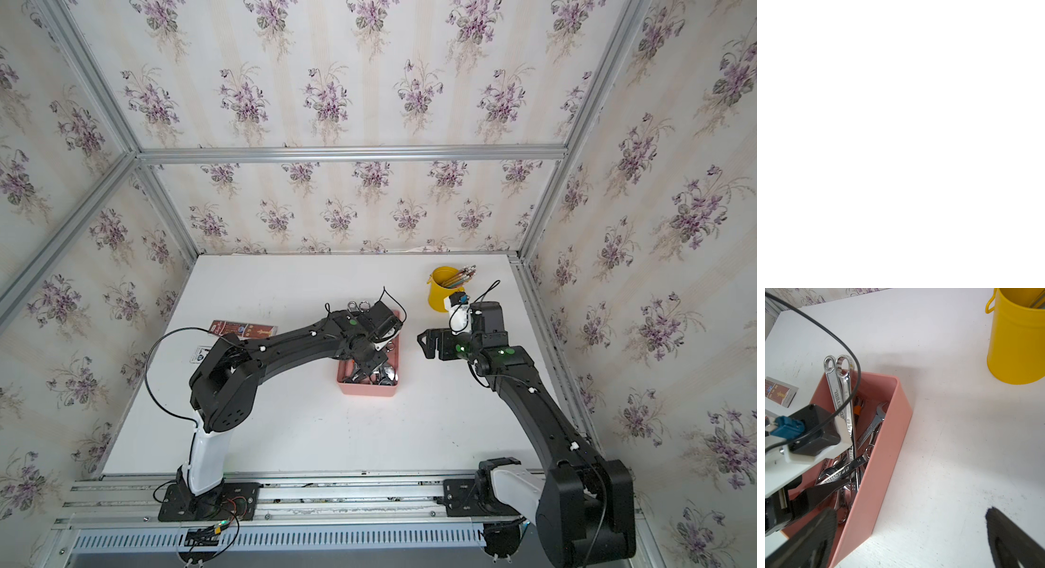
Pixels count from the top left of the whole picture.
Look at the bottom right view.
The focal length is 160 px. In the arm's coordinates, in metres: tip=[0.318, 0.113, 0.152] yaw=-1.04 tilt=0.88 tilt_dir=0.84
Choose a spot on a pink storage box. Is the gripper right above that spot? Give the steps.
Pink storage box: at (882, 469)
Where the gripper would land: (941, 501)
Error right in the picture ≈ -0.077 m
Error up in the picture ≈ 0.041 m
Picture right, in the arm's axes = (cos(yaw), sin(yaw)) = (cos(-1.04), sin(-1.04)) = (0.506, -0.862)
Picture up, in the arm's axes = (-sin(yaw), cos(yaw)) = (0.862, 0.506)
Move = error right · picture right + error up · picture up = -0.077 · (0.506, -0.862) + 0.041 · (0.862, 0.506) = (-0.004, 0.087) m
New position = tip + move = (0.318, 0.113) + (-0.004, 0.087) = (0.314, 0.200) m
Distance to move = √((-0.004)² + 0.087²) = 0.087 m
Lined up (within 0.02 m)? 0.087 ≥ 0.02, so no
